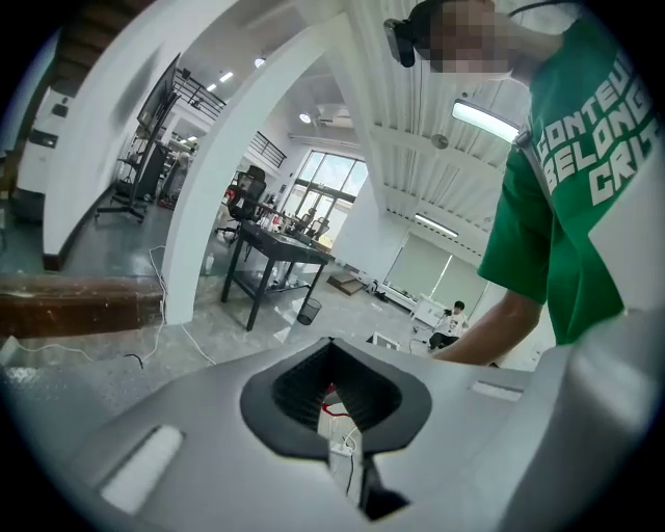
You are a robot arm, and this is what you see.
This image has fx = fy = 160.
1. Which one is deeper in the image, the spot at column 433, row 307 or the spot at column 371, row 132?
spot at column 433, row 307
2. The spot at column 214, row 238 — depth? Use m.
1.99
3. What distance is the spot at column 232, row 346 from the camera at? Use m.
1.01
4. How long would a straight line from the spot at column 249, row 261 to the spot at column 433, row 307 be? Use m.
4.77
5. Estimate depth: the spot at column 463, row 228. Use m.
3.21
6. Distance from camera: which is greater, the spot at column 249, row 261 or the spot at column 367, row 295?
spot at column 367, row 295
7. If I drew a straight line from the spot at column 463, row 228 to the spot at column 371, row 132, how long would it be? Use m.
3.20
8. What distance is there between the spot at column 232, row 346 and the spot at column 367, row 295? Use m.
4.11
